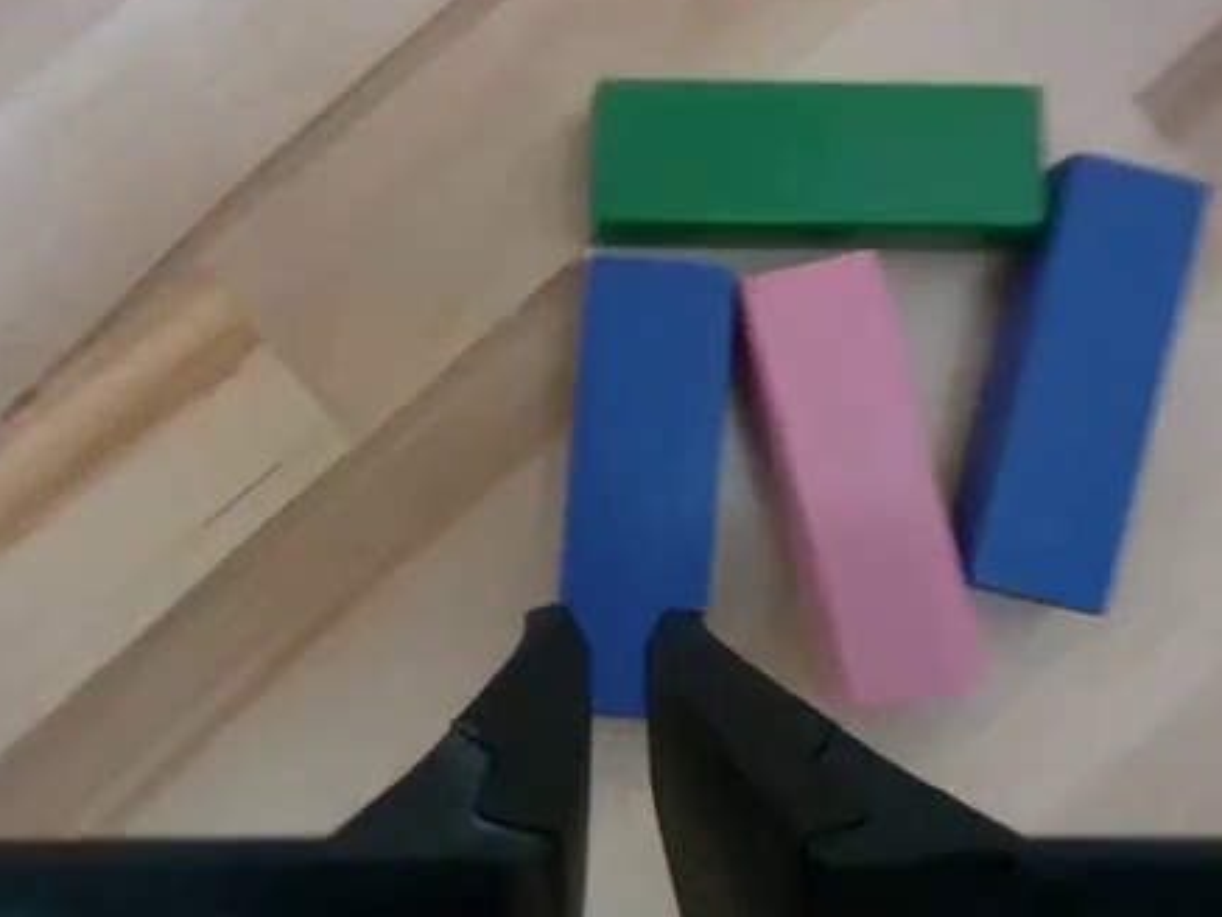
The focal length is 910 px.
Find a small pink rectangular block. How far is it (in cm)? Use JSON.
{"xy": [893, 610], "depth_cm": 14.8}
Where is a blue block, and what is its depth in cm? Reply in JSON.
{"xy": [1066, 415], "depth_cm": 14.8}
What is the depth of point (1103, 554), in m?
0.15
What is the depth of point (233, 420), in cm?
16.1
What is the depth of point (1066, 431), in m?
0.15
